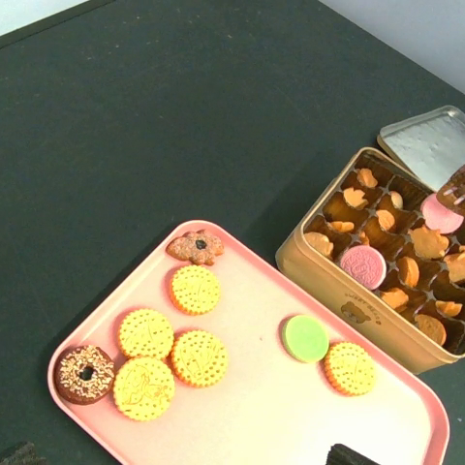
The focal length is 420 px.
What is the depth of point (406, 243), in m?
0.416
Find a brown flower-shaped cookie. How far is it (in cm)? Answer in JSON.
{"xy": [197, 247], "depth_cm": 40.4}
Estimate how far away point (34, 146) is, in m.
0.438
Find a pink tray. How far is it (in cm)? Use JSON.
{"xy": [270, 417], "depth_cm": 34.6}
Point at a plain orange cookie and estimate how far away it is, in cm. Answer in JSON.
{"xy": [194, 283], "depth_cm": 38.2}
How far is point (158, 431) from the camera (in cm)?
32.1
